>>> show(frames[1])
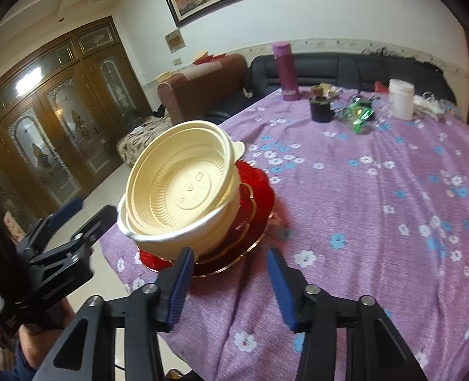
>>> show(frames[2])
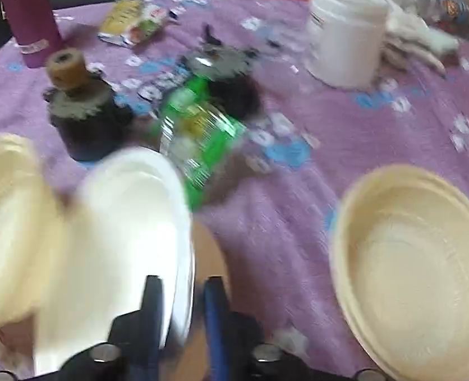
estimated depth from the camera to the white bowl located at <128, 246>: 0.17 m
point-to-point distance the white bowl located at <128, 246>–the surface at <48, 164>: 0.17 m
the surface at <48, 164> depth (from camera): 0.28 m
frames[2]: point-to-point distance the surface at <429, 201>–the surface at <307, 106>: 0.16 m
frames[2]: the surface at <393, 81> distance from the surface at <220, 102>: 0.22 m
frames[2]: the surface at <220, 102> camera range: 0.28 m
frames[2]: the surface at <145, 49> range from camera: 0.39 m
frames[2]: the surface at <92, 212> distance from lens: 0.19 m
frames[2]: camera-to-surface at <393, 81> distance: 0.35 m
